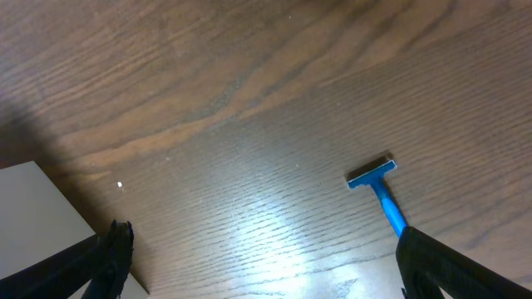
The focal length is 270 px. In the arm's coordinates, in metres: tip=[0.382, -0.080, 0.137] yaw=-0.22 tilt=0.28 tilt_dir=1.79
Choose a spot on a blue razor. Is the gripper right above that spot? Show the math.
Blue razor: pixel (368, 175)
Going straight down, the gripper lands at: (284, 157)
Gap right in the picture ≈ 0.071 m
Gap up in the picture ≈ -0.012 m
Picture right, in the arm's axes = (cos(yaw), sin(yaw)) = (cos(-0.22), sin(-0.22)) = (0.976, -0.218)
Picture up, in the arm's axes = (-sin(yaw), cos(yaw)) = (0.218, 0.976)
Move = gap right × picture right + gap up × picture up = 0.071 × (0.976, -0.218) + (-0.012) × (0.218, 0.976) = (0.067, -0.027) m
New position = tip + move = (0.382, -0.080) + (0.067, -0.027) = (0.449, -0.107) m
Length of the move = √(0.067² + (-0.027)²) = 0.072 m
Lined up (within 0.02 m)? 0.072 ≥ 0.02, so no
